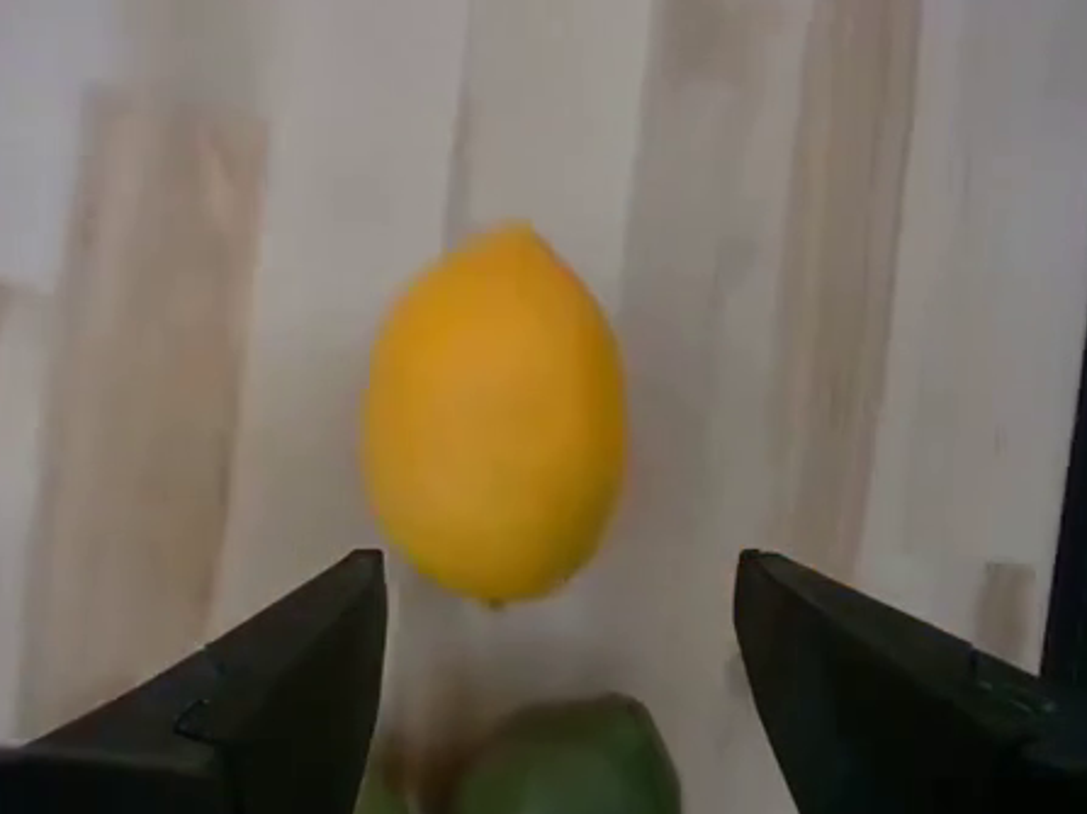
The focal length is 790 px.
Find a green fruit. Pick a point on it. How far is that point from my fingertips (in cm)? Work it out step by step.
Where the fingertips would meet: pixel (566, 582), depth ≈ 11.0 cm
Green fruit: pixel (558, 778), depth ≈ 16.4 cm
Forward = object depth − fingertip depth = 16.4 − 11.0 = 5.4 cm
Right of the fingertips ≈ 0.3 cm
Down from the fingertips ≈ 5.1 cm
Straight-line distance = √(forward² + right² + down²) = √(5.4² + 0.3² + 5.1²) = 7.4 cm
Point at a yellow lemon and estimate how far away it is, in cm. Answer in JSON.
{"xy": [497, 416], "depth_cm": 14.4}
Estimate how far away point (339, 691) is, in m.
0.08
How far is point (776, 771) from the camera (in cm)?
21.5
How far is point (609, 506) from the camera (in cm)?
15.9
